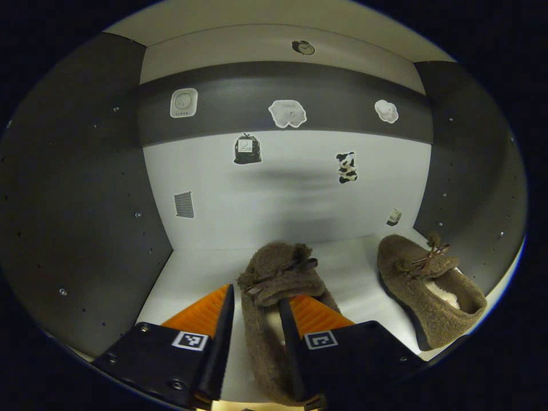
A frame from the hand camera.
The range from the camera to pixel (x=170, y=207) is 0.221 m.
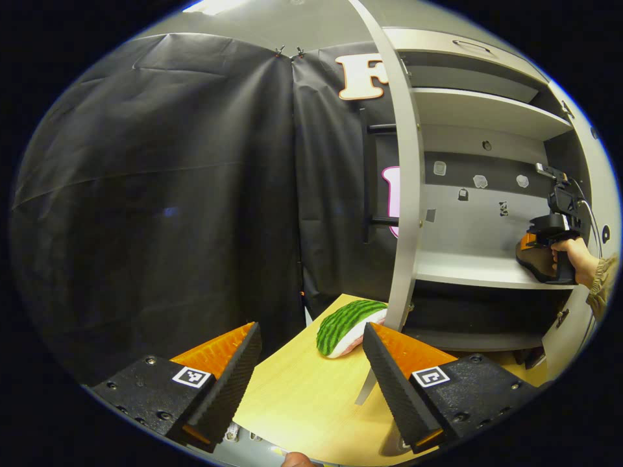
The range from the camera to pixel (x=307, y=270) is 0.799 m.
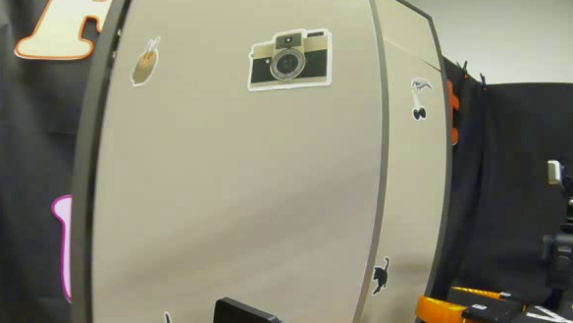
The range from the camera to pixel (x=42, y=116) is 0.441 m.
